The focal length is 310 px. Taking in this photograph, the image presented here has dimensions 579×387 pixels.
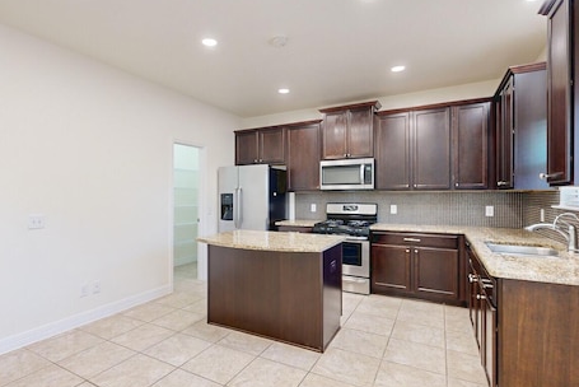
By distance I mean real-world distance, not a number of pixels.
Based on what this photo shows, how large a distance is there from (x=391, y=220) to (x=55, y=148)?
14.1ft

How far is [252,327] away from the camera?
9.36ft

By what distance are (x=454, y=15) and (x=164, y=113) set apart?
3338 mm

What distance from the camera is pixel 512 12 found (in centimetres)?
259

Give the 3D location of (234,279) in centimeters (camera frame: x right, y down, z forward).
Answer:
(-54, 82, 291)

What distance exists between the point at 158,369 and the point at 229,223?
279 cm

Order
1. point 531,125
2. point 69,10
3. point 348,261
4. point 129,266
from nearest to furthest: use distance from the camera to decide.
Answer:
1. point 69,10
2. point 531,125
3. point 129,266
4. point 348,261

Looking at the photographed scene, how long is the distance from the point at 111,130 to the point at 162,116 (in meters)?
0.80

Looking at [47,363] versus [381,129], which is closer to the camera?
[47,363]

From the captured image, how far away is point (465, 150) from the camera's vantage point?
402 cm

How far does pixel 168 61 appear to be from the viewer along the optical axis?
3.23 m

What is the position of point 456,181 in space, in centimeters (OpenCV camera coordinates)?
(206, -15, 406)

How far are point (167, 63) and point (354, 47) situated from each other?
1.98 meters

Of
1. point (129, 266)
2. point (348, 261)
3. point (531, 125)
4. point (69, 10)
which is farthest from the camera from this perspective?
point (348, 261)

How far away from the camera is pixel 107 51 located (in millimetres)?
2962

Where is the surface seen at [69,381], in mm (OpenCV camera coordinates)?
(-1580, 1339, 2054)

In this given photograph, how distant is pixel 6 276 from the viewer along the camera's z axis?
243 cm

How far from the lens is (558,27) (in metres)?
1.81

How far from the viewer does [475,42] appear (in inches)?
122

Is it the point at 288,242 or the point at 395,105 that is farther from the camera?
the point at 395,105

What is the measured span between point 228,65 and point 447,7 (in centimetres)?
210

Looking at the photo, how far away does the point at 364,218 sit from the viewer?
4752 mm

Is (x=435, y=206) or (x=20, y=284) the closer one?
(x=20, y=284)
